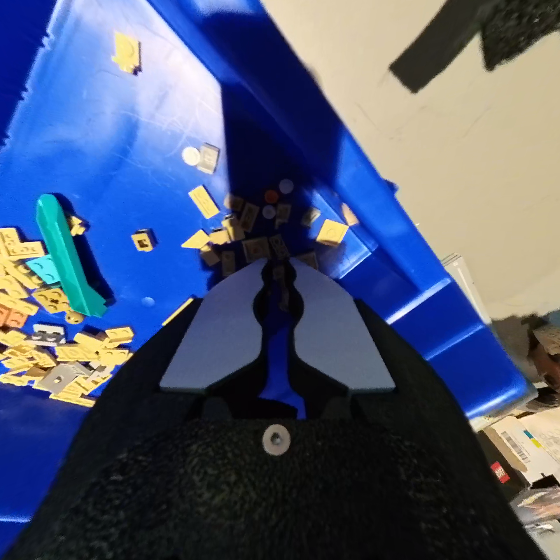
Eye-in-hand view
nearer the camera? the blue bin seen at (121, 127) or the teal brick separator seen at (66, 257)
blue bin
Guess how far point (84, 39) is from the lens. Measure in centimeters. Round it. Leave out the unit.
9
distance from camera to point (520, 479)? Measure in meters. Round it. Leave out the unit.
0.30
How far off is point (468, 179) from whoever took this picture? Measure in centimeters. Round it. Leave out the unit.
14
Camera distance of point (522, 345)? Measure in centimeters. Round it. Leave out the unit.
25
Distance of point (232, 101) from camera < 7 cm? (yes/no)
no
